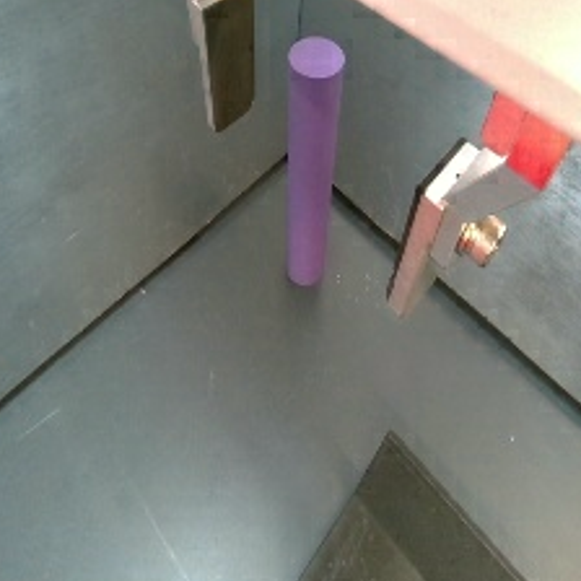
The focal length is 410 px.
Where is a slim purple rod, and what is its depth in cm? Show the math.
Position in the image: (315, 164)
Edges: (290, 161), (334, 162)
Size in the image = sqrt((334 - 290)^2 + (162 - 161)^2) = 44 px
Real size ≈ 2.9 cm
Distance = focal length * real size / size in the image = 410 * 2.9 / 44 = 27.0 cm
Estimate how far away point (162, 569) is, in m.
0.248
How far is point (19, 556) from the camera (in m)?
0.251
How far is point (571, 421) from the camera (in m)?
0.290
